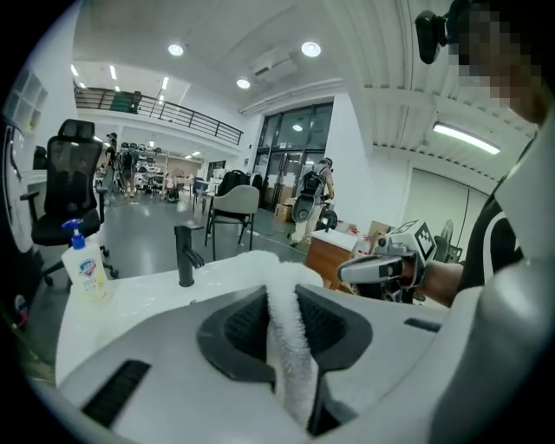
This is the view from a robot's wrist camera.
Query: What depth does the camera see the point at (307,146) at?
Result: Roughly 4.22 m.
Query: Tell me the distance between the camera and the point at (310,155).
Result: Roughly 4.30 m.
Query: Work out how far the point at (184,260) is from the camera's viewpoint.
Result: Roughly 0.29 m.
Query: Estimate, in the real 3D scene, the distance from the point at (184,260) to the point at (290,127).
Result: Roughly 5.89 m.
